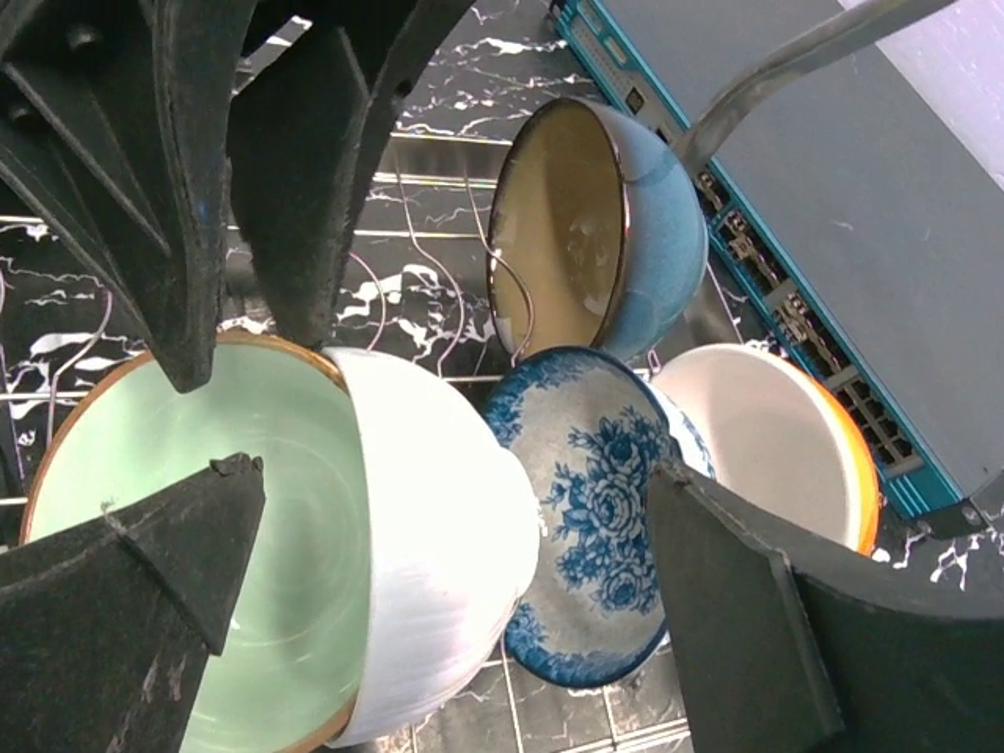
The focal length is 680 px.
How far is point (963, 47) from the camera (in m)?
0.585
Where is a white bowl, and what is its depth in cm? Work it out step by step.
Location: (454, 509)
Endpoints: (430, 374), (434, 710)
Apparent size = sqrt((434 - 430)^2 + (710 - 374)^2) = 336 px
True size: about 9.3 cm
Depth = focal length * true size / apparent size = 680 * 9.3 / 336 = 18.8 cm
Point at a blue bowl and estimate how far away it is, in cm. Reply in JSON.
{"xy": [598, 223], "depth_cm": 32.9}
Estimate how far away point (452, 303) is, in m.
0.391
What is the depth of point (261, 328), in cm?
34.8
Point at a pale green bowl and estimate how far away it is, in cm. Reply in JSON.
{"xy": [140, 435], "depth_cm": 20.8}
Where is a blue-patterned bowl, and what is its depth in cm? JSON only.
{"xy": [579, 416], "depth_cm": 28.4}
